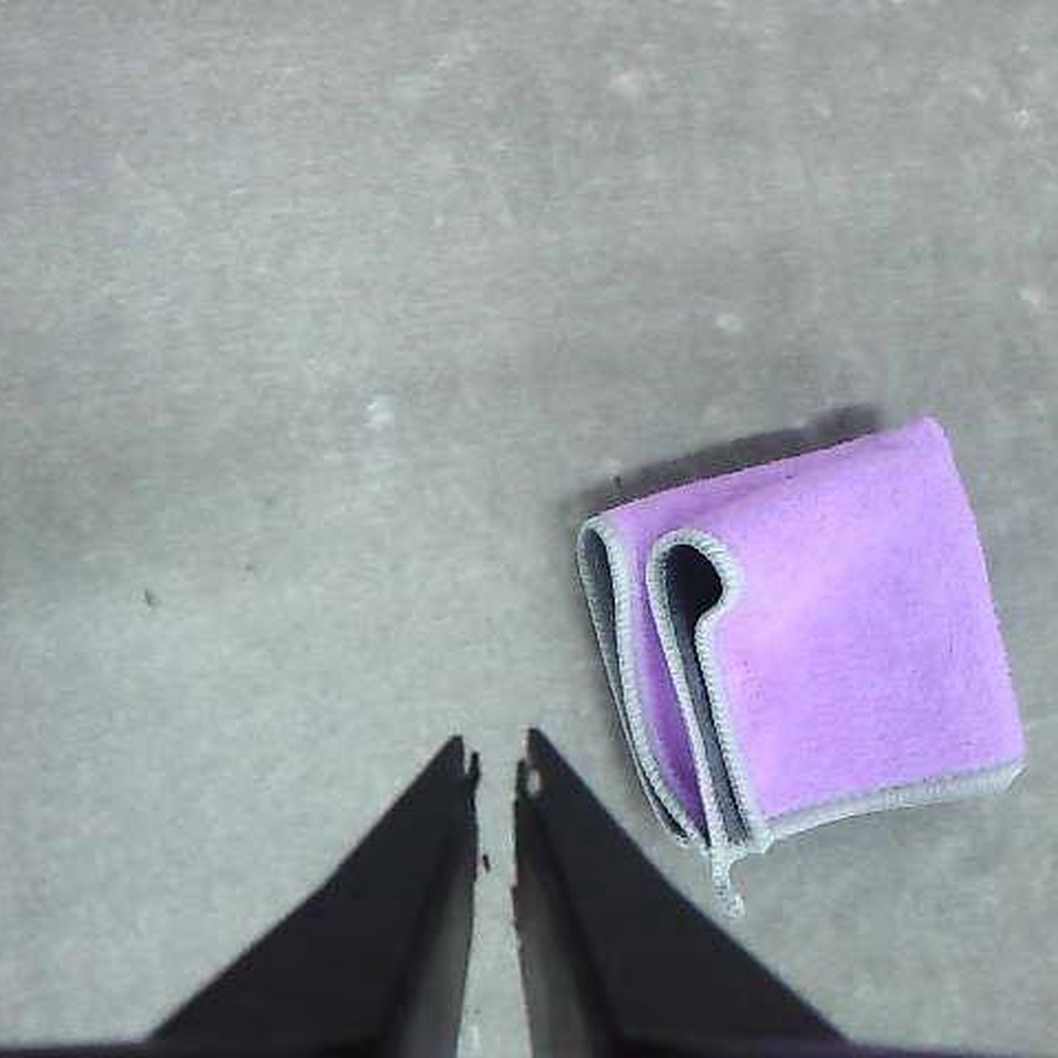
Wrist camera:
Query: Teleop here, how wide is the cloth seen at (801, 640) so I can set the jaws?
Result: 12.7 centimetres
Query: Find the depth of the cloth seen at (801, 640).
Result: 32.1 centimetres
